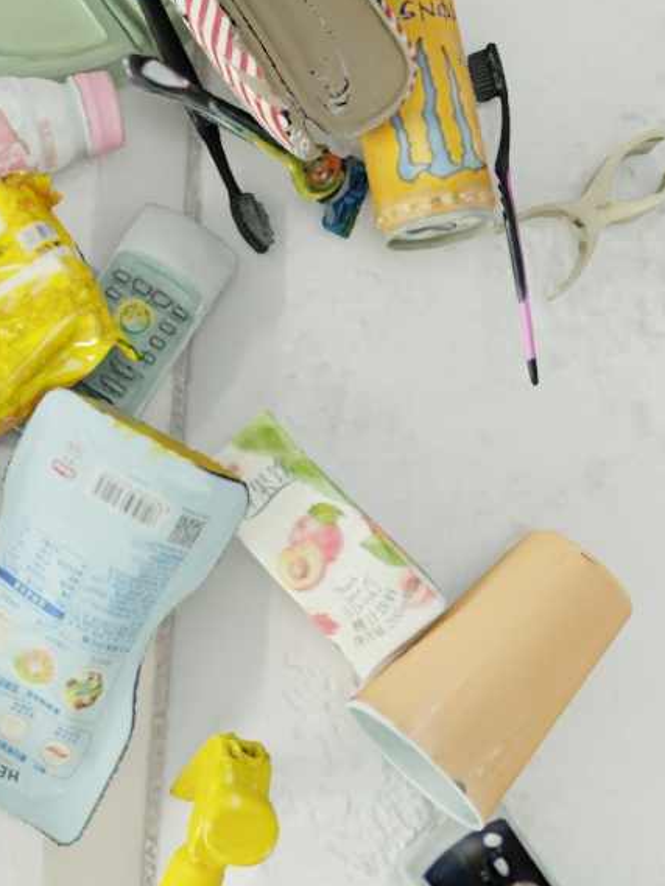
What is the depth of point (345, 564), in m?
0.649
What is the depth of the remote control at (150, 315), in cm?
70.1
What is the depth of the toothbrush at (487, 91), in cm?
70.2
